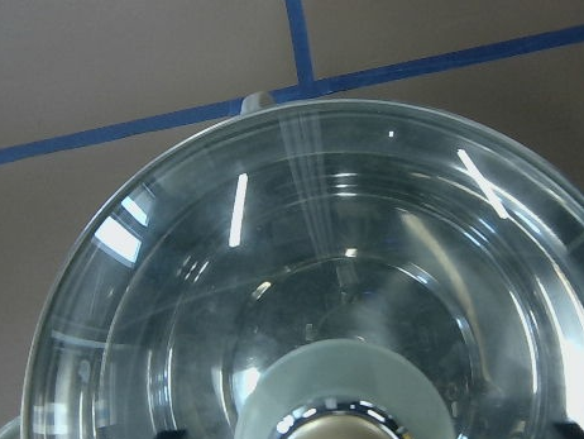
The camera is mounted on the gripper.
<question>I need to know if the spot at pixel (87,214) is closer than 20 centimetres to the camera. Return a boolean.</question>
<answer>false</answer>
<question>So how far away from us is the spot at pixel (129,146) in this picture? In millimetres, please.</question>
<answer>It's about 372 millimetres away.</answer>
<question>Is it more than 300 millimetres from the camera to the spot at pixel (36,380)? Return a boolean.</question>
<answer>false</answer>
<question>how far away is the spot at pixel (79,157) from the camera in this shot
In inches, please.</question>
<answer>It's roughly 14.8 inches from the lens.</answer>
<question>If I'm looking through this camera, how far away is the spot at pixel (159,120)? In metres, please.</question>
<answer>Somewhere near 0.371 metres.</answer>
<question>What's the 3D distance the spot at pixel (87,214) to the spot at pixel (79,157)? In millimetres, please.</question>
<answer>Around 37 millimetres.</answer>
